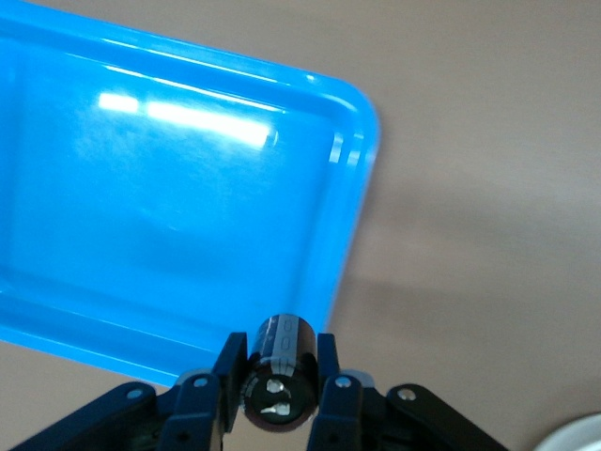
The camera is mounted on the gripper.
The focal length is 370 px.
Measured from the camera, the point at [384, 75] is 271 mm away.
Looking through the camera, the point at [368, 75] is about 272 mm away.
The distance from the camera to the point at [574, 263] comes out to 288 mm.
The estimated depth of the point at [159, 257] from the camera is 310 mm.
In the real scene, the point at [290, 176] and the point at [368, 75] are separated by 95 mm, point to point.
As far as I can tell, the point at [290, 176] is 289 mm from the camera.
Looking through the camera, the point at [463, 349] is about 308 mm away.
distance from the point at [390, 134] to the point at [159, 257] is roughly 215 mm
